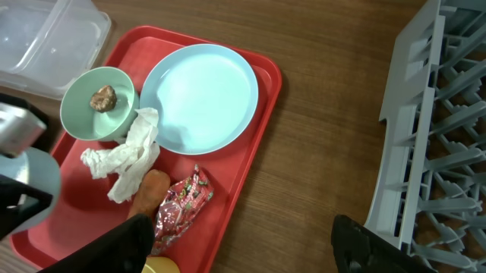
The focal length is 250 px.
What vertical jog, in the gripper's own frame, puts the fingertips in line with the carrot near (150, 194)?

13.3 cm down

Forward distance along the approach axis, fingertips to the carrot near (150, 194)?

18.9 cm

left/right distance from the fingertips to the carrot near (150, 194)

11.9 cm to the left

